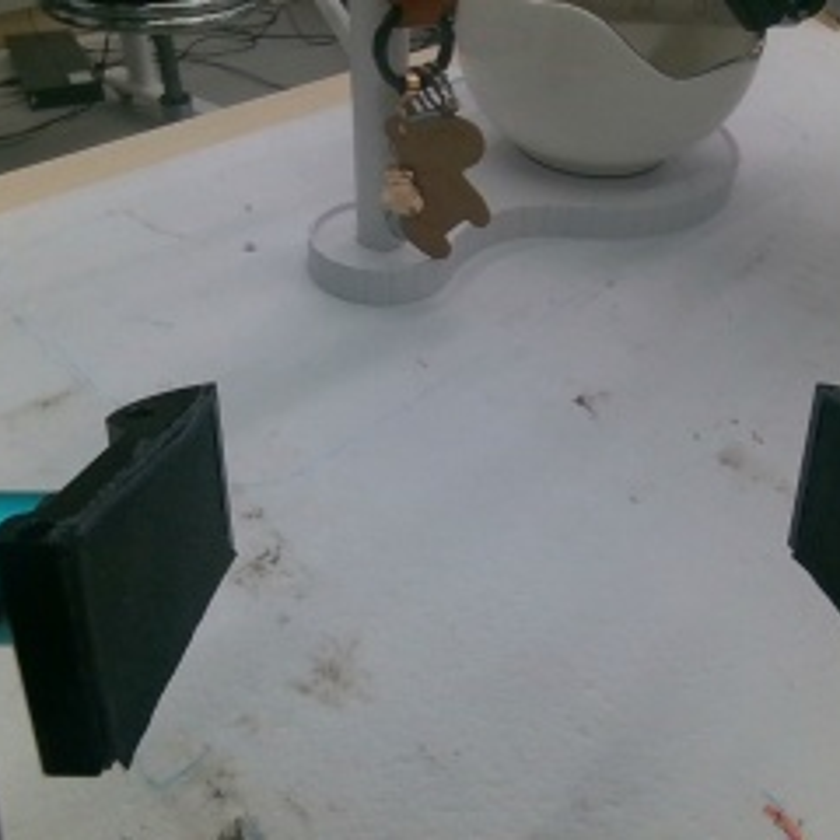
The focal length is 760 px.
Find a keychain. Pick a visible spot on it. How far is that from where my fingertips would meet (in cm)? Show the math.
Where the fingertips would meet: pixel (509, 470), depth ~ 11.4 cm
Keychain: pixel (432, 201), depth ~ 27.1 cm
Forward = object depth - fingertip depth = 27.1 - 11.4 = 15.7 cm
Right of the fingertips ~ -1.4 cm
Down from the fingertips ~ -8.6 cm
Distance = sqrt(forward**2 + right**2 + down**2) = sqrt(15.7**2 + (-1.4)**2 + (-8.6)**2) = 18.0 cm
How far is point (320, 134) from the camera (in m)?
0.403
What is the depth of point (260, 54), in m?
2.229
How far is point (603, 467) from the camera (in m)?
0.240
